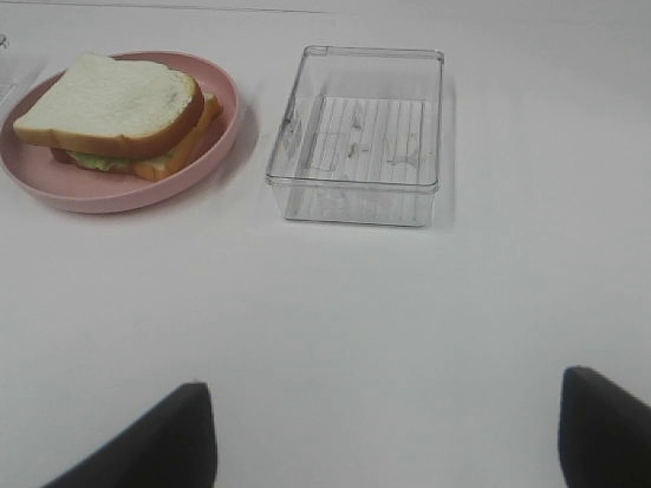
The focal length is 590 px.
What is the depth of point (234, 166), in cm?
52.8
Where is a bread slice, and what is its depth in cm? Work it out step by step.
Position in the image: (111, 106)
Opposite edges: (42, 97), (198, 118)
Size in the image = sqrt((198 - 42)**2 + (118 - 97)**2) = 157 px
Actual size ~ 12.9 cm
Distance from the camera = focal length * actual size / size in the image = 590 * 12.9 / 157 = 48.5 cm
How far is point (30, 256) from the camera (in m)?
0.461
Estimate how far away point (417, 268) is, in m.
0.449
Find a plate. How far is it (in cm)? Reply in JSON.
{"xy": [69, 188], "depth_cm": 49.9}
